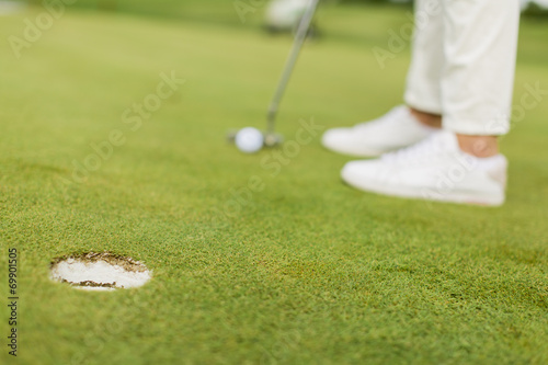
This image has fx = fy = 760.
### So how far away from us is the golf hole at 100,272 in this picture? [mm] Just the number.
877

### So how far away from us is the shoe sole at 426,194 in this picture? [mm] Just the number.
1174

### So how far away from us is the white sneaker at 433,172 in this picture? [mm] Just the number.
1167

### So how far away from us is the putter head at 267,138 in this picture? [mm] Just the number.
1385

### So how far away from us is the spot at 19,252 in this picture? [mm] Just the number.
862

### So how far away from us is the spot at 191,273 in this picture? [mm] Just the number.
866

### How much is the distance from the shoe sole at 426,194 to the putter head at 267,138? [mm] Just the number.
339

